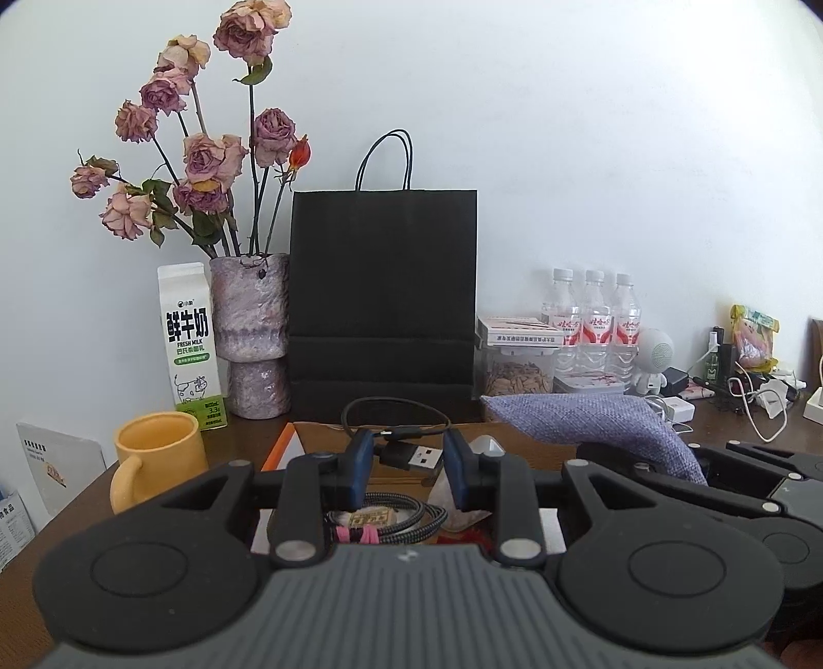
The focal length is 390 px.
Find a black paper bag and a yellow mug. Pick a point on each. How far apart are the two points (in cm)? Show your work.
Black paper bag: pixel (384, 265), depth ≈ 49.8 cm
Yellow mug: pixel (161, 451), depth ≈ 28.2 cm
Offset across the image ≈ 27.4 cm
Depth offset = 49.8 − 28.2 = 21.6 cm
Distance = √(offset across the image² + depth offset²) = √(27.4² + 21.6²) = 34.9 cm
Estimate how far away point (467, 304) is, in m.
0.499
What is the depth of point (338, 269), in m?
0.499
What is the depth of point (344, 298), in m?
0.505
